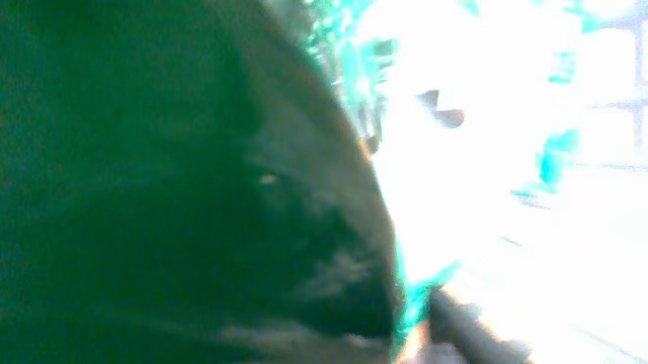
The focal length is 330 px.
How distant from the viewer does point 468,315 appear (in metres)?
0.071

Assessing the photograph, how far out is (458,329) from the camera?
70 mm

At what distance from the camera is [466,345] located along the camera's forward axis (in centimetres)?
6.5

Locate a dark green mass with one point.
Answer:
(182, 182)
